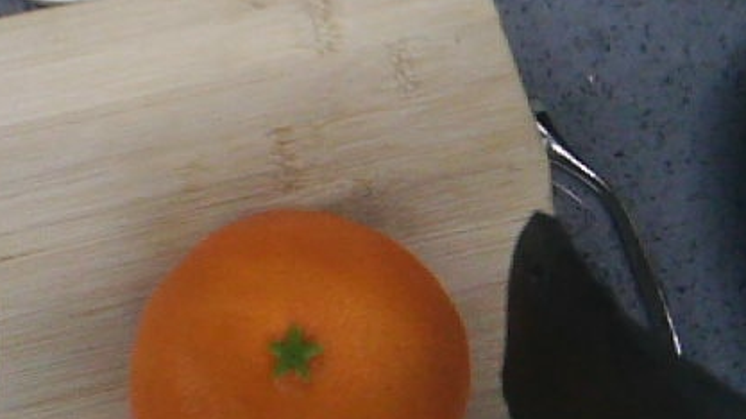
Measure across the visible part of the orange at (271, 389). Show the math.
True size ~ 7.0 cm
Opposite edges: (131, 389), (467, 389)
Apparent size = 467 - 131 = 336 px
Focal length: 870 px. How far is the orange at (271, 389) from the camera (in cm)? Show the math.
Distance = focal length * true size / apparent size = 870 * 7.0 / 336 = 18.1 cm
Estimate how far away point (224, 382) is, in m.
0.172
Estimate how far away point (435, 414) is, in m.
0.174
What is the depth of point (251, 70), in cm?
25.2
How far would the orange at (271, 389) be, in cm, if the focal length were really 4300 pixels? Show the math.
Distance = focal length * true size / apparent size = 4300 * 7.0 / 336 = 89.6 cm
